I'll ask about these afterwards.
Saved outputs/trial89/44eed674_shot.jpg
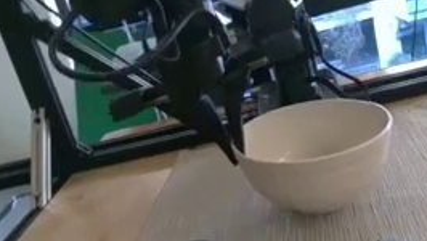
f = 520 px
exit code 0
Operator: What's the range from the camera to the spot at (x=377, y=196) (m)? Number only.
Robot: 0.481
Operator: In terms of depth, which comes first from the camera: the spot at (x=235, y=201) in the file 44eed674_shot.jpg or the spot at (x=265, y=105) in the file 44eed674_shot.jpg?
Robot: spot at (x=235, y=201) in the file 44eed674_shot.jpg
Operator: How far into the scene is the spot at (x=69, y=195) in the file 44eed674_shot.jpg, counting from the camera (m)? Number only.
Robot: 0.726
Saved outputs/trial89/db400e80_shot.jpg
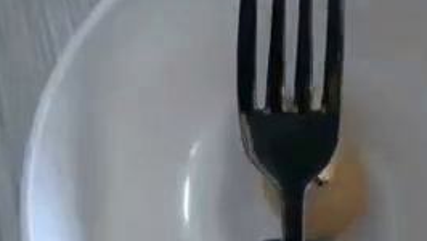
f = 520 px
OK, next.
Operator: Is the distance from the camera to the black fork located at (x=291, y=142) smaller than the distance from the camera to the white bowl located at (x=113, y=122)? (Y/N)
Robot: Y
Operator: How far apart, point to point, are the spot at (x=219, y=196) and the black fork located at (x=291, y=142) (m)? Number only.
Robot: 0.099
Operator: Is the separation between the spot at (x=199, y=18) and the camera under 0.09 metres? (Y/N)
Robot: N
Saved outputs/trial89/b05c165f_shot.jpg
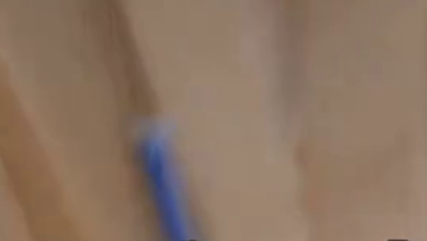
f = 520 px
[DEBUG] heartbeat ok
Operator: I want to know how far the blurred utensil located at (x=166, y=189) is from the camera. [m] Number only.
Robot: 0.180
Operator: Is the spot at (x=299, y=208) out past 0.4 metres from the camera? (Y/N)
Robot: N
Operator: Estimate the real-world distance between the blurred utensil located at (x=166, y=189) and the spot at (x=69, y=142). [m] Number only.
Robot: 0.035
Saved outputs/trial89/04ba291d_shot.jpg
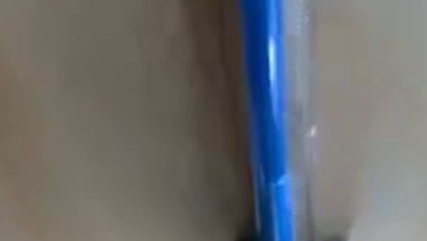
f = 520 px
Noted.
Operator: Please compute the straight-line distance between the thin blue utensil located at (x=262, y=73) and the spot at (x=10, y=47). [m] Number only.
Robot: 0.041
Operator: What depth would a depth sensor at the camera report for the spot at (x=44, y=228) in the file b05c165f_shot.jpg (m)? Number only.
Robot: 0.191
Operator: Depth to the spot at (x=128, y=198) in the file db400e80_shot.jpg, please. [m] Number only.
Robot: 0.162
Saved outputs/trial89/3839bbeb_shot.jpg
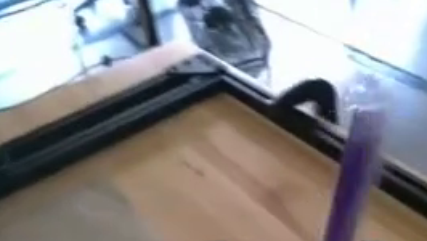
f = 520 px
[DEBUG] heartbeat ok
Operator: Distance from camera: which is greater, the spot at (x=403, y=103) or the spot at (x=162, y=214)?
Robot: spot at (x=403, y=103)
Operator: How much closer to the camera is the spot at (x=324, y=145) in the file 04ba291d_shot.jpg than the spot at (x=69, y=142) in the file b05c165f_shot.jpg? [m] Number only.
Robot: 0.085
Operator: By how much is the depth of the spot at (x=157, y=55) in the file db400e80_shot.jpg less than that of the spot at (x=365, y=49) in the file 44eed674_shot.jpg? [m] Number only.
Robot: 3.136
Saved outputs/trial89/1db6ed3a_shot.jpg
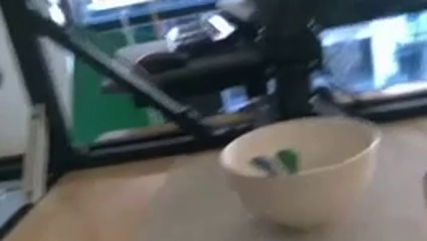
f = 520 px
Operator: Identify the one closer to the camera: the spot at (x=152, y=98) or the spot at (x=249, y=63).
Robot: spot at (x=152, y=98)
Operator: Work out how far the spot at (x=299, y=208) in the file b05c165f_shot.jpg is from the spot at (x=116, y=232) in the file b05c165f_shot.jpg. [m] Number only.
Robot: 0.067
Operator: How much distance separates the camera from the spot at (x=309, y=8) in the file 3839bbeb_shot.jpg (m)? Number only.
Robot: 3.110
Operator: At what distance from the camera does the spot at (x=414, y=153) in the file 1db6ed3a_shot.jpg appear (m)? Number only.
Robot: 0.607
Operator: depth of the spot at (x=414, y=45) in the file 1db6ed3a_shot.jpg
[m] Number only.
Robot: 3.401
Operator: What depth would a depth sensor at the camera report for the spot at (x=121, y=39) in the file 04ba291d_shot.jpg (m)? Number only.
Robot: 0.085
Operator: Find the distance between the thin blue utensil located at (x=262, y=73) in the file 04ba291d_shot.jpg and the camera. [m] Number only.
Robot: 0.081
